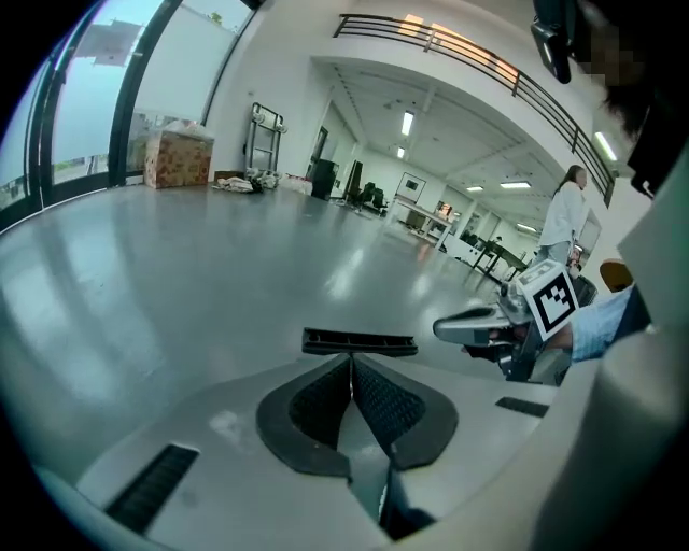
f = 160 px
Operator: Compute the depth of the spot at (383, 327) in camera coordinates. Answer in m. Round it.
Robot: 0.45 m
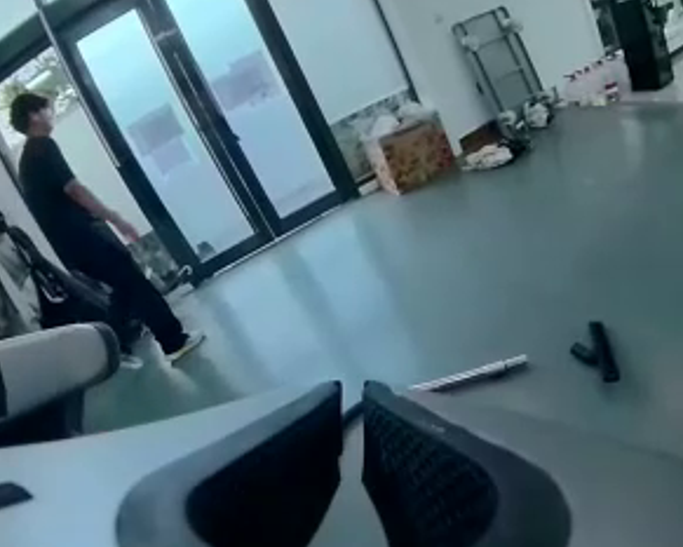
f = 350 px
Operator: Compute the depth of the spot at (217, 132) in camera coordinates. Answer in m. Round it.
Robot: 2.60 m
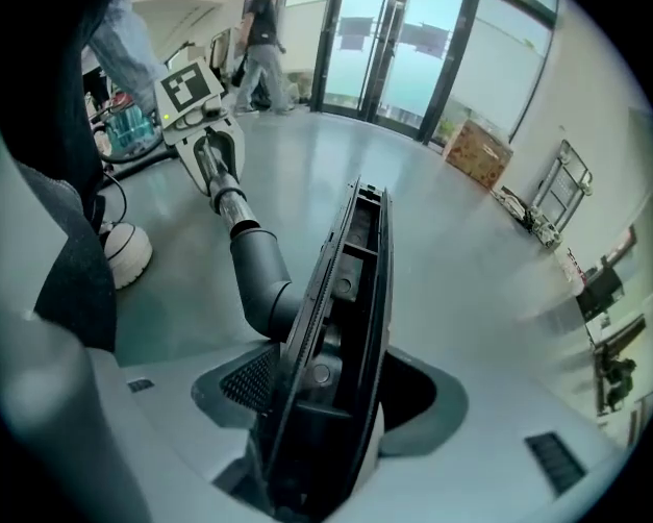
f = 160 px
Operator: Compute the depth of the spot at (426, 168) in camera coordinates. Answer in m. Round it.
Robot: 0.65 m
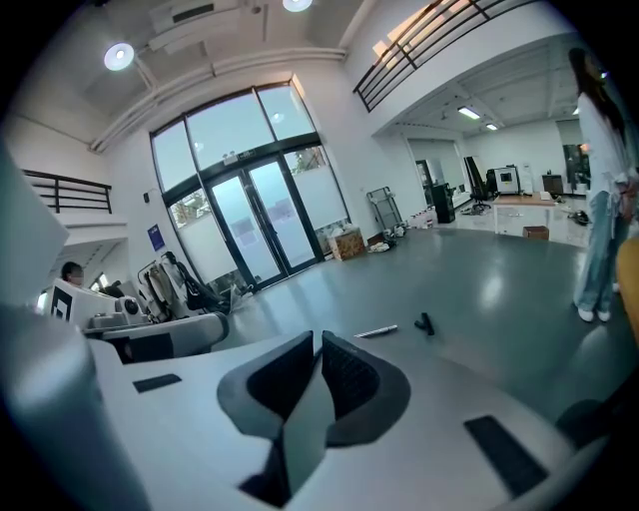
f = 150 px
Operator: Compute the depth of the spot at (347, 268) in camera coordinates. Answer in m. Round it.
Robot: 2.45 m
